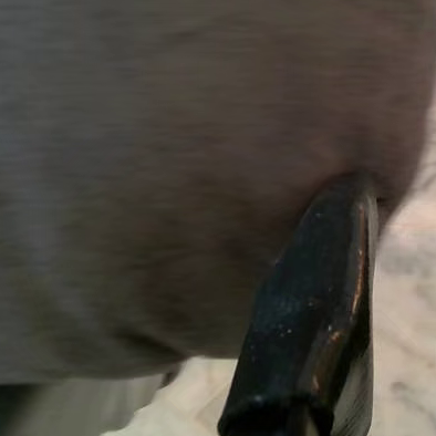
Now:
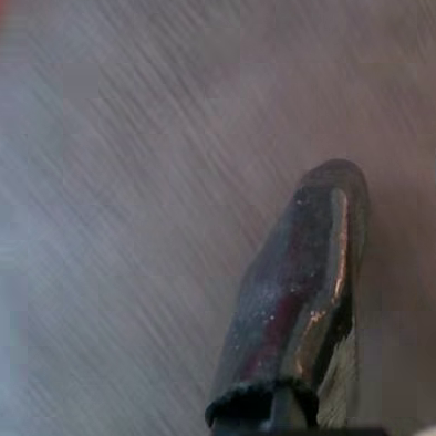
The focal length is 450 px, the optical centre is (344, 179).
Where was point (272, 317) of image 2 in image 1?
on the gripper
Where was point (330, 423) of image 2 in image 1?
on the gripper
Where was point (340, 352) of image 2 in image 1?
on the gripper
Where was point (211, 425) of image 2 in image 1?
on the gripper
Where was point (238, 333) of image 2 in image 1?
on the gripper
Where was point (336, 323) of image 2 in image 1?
on the gripper
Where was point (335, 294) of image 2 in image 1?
on the gripper
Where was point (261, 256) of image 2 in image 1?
on the gripper
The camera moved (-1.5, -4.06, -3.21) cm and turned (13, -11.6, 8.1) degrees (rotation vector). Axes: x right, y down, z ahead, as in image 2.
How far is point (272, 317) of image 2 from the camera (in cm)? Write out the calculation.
Match in image 1: it moves with the camera, so can't triangulate
Depth ≈ 5.8 cm
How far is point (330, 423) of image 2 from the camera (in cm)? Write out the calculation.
Match in image 1: it moves with the camera, so can't triangulate
Depth ≈ 6.1 cm
